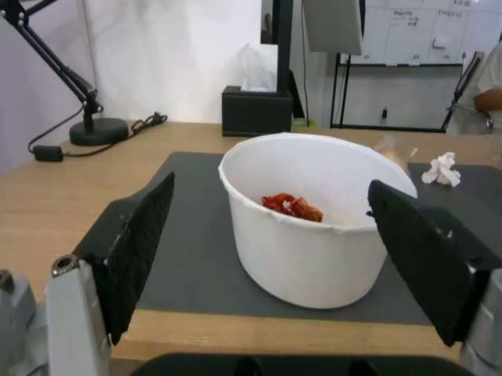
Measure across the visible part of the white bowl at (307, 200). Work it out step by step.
Physical size ~ 21.9 cm
Edge pixels: (265, 289), (338, 138)
Apparent size = sqrt((338 - 265)**2 + (289 - 138)**2) = 168 px
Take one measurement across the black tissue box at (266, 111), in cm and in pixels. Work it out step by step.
Physical size ~ 19.5 cm
Edge pixels: (222, 111), (292, 111)
Apparent size = 292 - 222 = 70 px
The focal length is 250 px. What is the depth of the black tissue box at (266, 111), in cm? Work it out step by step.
Depth = focal length * physical size / apparent size = 250 * 19.5 / 70 = 69.6 cm
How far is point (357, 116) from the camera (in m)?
3.014
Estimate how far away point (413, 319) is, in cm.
26.9
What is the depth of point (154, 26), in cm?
77.6
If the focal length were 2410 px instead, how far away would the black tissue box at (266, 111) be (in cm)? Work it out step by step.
Depth = focal length * physical size / apparent size = 2410 * 19.5 / 70 = 671.4 cm
